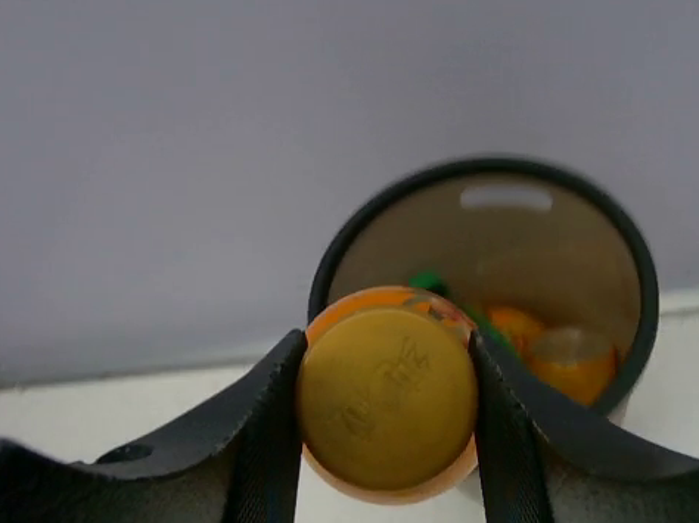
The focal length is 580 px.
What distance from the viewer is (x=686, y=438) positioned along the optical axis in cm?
45.3

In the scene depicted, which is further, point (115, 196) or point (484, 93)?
point (115, 196)

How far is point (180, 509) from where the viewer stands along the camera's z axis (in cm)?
6.3

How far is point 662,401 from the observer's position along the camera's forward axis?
476 mm

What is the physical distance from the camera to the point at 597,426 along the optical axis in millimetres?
83

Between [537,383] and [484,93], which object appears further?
[484,93]

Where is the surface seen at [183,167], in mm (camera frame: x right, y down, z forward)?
(-128, -74, 463)

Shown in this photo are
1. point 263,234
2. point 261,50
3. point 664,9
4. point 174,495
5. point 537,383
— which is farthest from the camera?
point 263,234

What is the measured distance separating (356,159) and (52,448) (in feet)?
1.73

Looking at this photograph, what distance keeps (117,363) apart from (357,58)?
1.771 feet

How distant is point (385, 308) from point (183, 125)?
348 mm

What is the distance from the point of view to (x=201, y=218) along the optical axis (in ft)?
1.69

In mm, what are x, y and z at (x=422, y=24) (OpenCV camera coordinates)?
(43, -141, 341)

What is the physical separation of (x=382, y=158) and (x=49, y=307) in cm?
45.2

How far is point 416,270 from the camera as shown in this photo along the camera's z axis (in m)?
0.42

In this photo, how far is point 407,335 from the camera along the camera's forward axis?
4.72 inches

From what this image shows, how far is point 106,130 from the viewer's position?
17.31 inches

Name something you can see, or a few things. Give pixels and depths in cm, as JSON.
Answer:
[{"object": "orange bottle", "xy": [388, 407], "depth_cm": 11.7}]
